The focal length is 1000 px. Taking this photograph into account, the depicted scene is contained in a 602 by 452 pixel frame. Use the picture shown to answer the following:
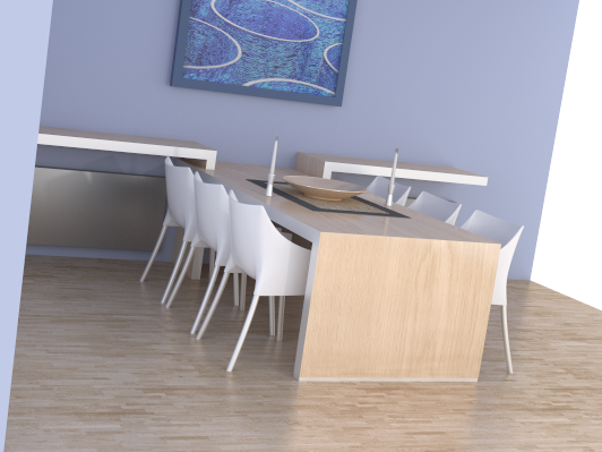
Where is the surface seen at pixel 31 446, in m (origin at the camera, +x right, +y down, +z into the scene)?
(-0.96, 0.79, 3.58)

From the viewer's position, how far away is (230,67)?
21.9 ft

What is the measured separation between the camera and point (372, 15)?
23.2 ft

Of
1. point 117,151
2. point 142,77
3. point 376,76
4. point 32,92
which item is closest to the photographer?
point 32,92

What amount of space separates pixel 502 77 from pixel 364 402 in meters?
3.80

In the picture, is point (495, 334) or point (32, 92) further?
point (495, 334)

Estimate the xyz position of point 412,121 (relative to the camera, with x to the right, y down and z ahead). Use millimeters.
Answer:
(819, -767, 7392)

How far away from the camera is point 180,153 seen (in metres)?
6.25

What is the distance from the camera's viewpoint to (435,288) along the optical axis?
4952mm

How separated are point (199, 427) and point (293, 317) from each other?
1.93 metres

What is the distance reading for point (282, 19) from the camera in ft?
22.1

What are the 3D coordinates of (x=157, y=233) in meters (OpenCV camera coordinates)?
(-0.96, 0.05, 6.70)

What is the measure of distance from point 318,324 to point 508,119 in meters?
3.59

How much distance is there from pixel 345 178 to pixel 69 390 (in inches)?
138

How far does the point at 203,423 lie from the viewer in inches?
159

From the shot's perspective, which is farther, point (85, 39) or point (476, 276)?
point (85, 39)

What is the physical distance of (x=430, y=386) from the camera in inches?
196

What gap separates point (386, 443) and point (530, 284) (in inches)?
161

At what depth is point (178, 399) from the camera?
4.27m

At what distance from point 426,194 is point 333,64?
1331mm

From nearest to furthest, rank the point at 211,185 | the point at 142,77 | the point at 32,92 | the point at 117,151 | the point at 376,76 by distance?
the point at 32,92 → the point at 211,185 → the point at 117,151 → the point at 142,77 → the point at 376,76

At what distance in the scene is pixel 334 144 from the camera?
23.5ft

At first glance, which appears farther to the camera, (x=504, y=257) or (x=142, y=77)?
(x=142, y=77)
